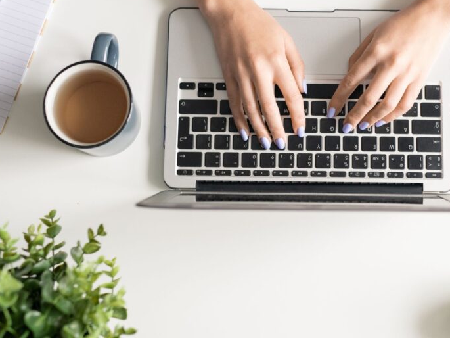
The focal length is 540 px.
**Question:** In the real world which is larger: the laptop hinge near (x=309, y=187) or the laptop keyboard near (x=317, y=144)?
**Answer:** the laptop keyboard

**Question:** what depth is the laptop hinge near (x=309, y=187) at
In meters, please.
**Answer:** 0.564m

